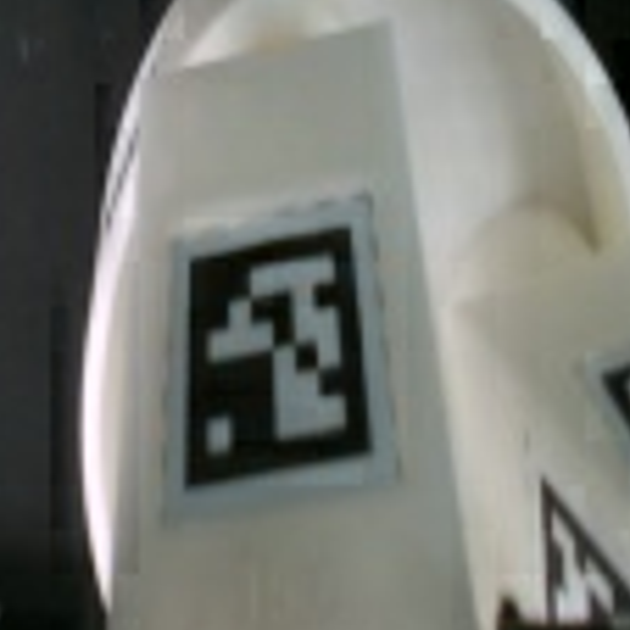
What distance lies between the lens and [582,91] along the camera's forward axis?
0.149m

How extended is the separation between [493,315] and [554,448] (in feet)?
0.076

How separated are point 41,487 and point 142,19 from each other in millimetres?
61

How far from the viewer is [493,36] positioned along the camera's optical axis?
0.160 metres

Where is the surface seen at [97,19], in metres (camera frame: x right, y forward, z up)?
(-0.041, 0.161, 0.031)

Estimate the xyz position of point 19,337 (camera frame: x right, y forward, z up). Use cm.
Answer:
(-6.0, 17.4, -0.3)

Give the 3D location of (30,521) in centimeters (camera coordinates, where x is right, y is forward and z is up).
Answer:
(-6.0, 18.4, -2.5)

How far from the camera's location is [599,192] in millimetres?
157

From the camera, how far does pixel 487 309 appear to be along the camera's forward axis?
0.493ft

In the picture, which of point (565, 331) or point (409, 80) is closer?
point (565, 331)

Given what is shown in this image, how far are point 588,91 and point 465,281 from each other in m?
0.034

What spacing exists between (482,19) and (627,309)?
0.039 meters

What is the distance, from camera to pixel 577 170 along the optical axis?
0.160 m

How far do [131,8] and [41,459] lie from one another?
5.8 centimetres

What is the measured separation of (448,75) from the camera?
16.4cm

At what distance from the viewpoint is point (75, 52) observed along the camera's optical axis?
0.162m

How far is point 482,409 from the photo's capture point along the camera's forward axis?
0.493 ft

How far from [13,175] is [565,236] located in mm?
104

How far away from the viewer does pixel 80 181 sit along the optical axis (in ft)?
0.551
